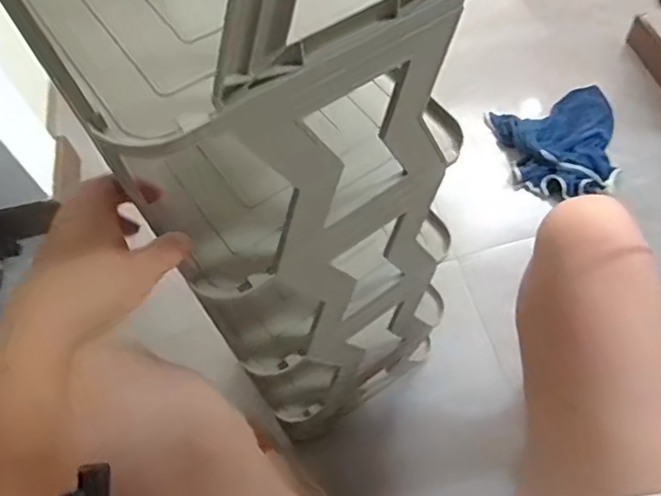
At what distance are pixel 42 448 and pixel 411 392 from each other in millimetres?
656

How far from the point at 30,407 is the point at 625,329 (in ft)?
1.388

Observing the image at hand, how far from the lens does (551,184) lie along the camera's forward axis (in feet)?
3.382

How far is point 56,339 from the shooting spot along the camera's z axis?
37.0 cm

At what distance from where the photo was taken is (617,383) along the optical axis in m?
0.471

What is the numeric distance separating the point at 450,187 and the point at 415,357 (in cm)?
45.2

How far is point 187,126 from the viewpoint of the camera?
0.975ft

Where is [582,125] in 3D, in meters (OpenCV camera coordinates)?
(0.493, -0.240, 1.083)

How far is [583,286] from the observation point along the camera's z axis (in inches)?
18.88

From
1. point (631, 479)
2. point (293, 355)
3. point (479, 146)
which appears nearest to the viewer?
point (631, 479)

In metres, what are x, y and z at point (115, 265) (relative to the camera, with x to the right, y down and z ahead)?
(-0.131, 0.009, 0.390)

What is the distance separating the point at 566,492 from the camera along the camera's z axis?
470 mm

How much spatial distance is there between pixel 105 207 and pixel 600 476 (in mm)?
423

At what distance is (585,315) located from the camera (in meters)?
0.482

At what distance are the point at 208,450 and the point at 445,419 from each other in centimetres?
51.7

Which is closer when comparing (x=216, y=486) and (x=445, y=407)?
(x=216, y=486)

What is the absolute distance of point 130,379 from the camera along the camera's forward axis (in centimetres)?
45.2

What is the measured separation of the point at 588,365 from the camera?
1.580ft

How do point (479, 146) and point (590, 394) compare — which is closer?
point (590, 394)

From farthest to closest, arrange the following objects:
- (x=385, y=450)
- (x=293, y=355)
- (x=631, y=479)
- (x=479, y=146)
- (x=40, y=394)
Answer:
(x=479, y=146)
(x=385, y=450)
(x=293, y=355)
(x=631, y=479)
(x=40, y=394)

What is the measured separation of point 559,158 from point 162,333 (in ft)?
2.478

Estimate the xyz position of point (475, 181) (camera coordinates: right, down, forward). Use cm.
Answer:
(31.3, -14.4, 123.3)

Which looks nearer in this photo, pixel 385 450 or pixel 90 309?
pixel 90 309
